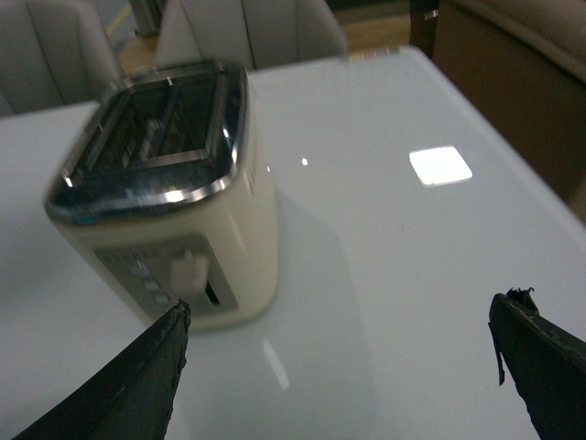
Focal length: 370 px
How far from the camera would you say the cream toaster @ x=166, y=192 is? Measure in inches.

around 9.6 inches

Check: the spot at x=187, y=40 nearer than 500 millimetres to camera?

no

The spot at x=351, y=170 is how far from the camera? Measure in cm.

around 53.8 centimetres

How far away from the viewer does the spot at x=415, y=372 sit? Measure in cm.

around 33.0 centimetres

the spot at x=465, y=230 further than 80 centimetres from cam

no

